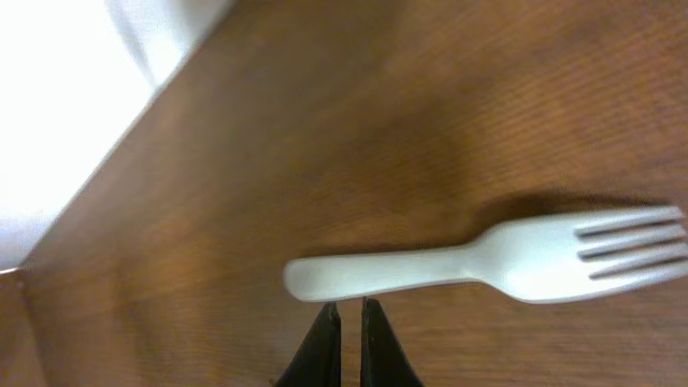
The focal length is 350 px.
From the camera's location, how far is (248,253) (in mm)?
222

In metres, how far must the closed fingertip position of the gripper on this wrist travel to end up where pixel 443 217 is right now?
0.064

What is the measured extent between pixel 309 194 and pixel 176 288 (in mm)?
186

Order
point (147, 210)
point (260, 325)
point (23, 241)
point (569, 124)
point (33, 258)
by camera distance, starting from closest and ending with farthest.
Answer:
point (569, 124)
point (260, 325)
point (147, 210)
point (23, 241)
point (33, 258)

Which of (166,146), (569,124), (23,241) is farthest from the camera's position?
(23,241)

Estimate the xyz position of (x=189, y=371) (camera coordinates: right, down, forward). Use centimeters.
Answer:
(-13.2, 15.6, 30.2)

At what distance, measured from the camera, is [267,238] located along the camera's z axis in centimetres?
20.9

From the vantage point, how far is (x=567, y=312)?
11.6 cm

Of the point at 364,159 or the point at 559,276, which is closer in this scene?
the point at 559,276

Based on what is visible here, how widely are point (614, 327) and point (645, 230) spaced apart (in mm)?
32

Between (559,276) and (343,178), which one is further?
(343,178)

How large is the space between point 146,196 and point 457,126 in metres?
0.282

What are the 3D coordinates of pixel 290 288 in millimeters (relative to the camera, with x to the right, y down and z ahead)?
(-29, 55, 200)

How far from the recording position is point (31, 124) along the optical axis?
265mm

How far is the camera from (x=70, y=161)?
35.1 centimetres

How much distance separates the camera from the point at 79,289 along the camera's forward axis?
0.495 m

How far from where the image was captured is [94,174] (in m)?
0.390

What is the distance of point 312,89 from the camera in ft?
0.563

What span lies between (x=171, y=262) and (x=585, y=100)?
30.2 centimetres

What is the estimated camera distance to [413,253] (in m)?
0.148

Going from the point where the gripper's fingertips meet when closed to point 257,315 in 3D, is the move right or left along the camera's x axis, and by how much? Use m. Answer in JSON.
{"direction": "left", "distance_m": 0.054}

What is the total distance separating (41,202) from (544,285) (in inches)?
21.85

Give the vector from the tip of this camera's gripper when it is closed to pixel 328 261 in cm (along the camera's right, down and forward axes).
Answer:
(-0.6, 0.0, 8.3)

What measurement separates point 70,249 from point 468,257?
56.6 centimetres

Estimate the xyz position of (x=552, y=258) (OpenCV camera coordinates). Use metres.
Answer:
(0.068, 0.021, 0.111)

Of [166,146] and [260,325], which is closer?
[260,325]

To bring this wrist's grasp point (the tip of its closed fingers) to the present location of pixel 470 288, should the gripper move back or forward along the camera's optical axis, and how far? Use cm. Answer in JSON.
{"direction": "forward", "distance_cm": 4.0}
